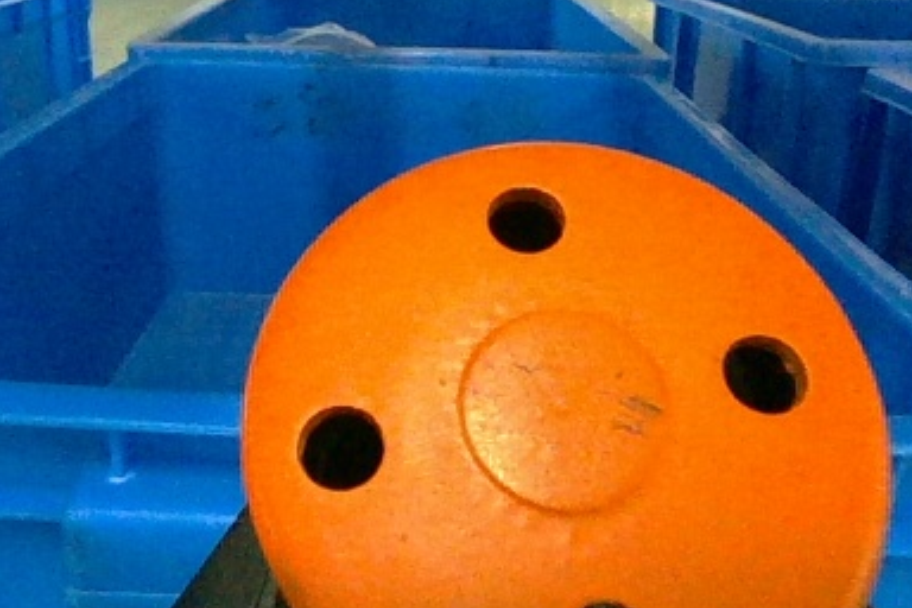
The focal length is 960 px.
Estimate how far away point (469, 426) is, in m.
0.06
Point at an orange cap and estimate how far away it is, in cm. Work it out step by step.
Pixel: (564, 457)
Opposite edges: (245, 461), (887, 461)
Span in pixels = 887 - 245 = 642 px
Physical span: about 4.4 cm
Depth = focal length * physical span / span in pixels = 960 * 4.4 / 642 = 6.6 cm
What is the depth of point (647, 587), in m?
0.06
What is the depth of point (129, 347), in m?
0.55
